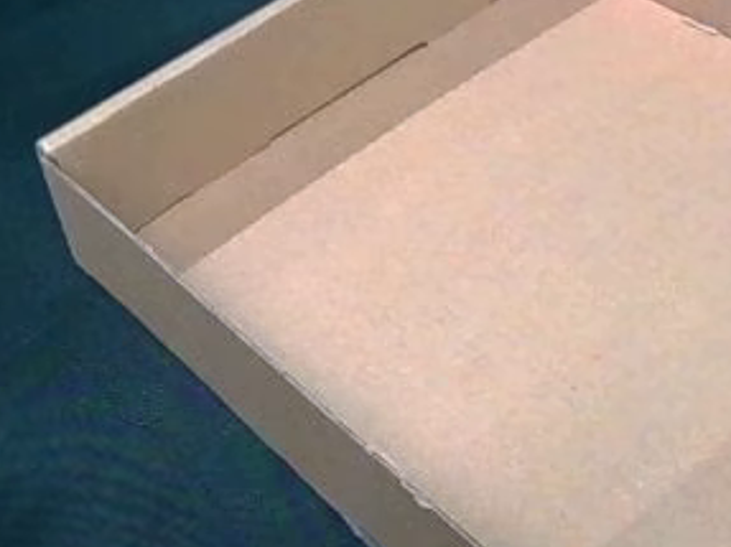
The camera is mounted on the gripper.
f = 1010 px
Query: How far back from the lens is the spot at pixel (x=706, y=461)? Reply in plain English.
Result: In this image, the depth of the spot at pixel (x=706, y=461) is roughly 22.9 cm.
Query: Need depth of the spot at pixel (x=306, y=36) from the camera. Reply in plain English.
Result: From where the picture was taken, the spot at pixel (x=306, y=36) is about 28.6 cm away.
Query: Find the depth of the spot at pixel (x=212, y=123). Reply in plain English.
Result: From where the picture was taken, the spot at pixel (x=212, y=123) is about 27.4 cm away.
